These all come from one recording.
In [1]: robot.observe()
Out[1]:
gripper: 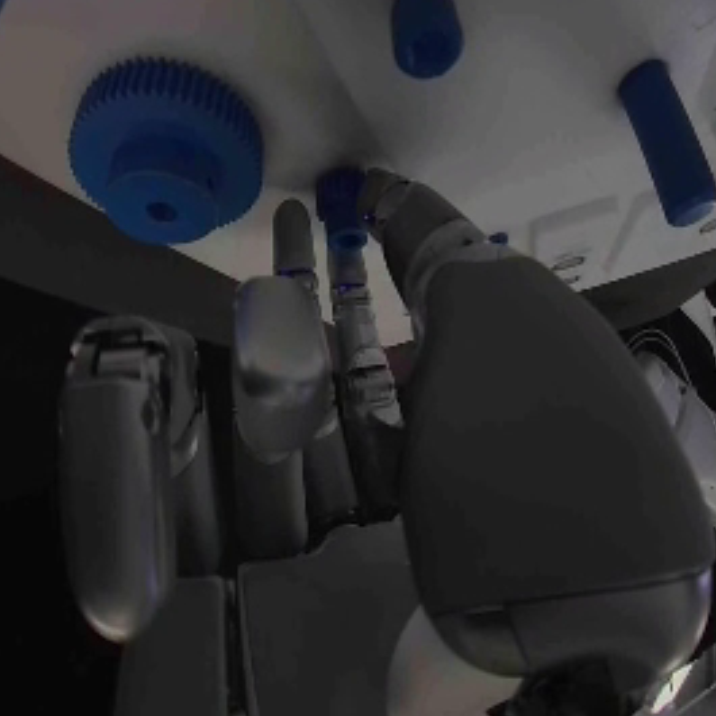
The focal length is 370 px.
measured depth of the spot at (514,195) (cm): 15.1
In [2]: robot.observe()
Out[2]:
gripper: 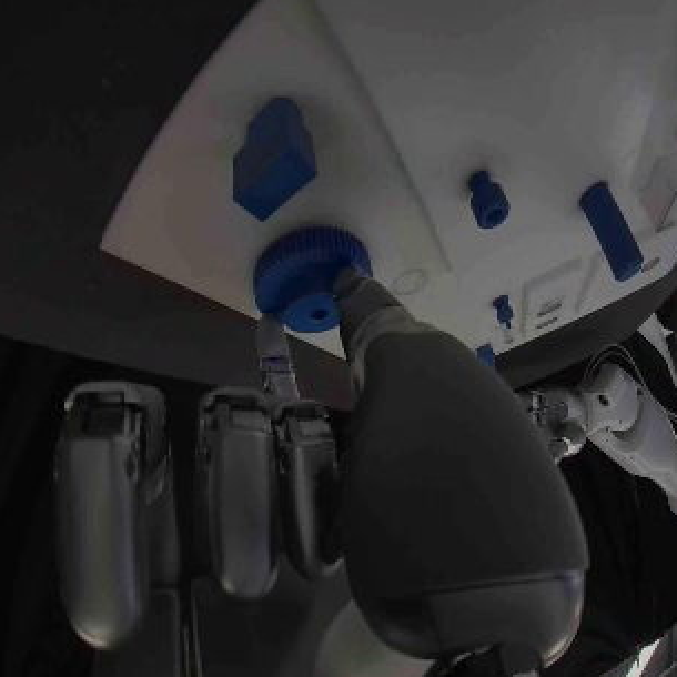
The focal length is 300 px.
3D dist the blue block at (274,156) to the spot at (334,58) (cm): 3.1
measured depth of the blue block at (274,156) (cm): 6.9
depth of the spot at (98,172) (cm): 8.3
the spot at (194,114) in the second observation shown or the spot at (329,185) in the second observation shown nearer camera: spot at (194,114) in the second observation shown
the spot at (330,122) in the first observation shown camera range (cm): 10.4
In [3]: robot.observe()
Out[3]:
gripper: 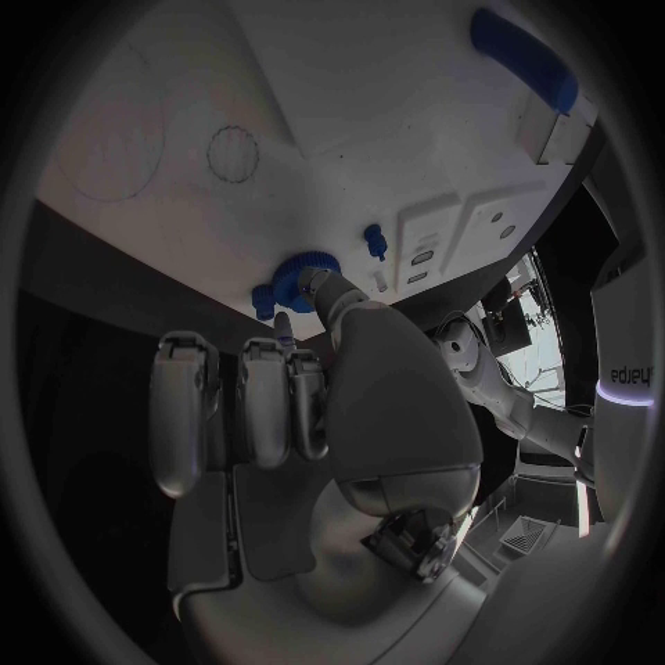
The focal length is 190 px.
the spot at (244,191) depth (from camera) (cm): 7.8
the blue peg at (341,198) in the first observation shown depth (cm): 12.7
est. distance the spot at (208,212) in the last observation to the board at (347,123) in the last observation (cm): 7.7
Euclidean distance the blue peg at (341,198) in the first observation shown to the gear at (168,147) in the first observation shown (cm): 6.3
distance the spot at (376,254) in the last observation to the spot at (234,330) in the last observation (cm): 18.5
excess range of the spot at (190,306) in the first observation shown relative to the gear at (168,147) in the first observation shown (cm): 15.2
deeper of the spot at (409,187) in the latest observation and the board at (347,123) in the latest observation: spot at (409,187) in the latest observation
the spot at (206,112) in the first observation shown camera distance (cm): 8.0
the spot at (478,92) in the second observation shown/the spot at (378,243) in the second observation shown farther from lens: spot at (378,243) in the second observation shown
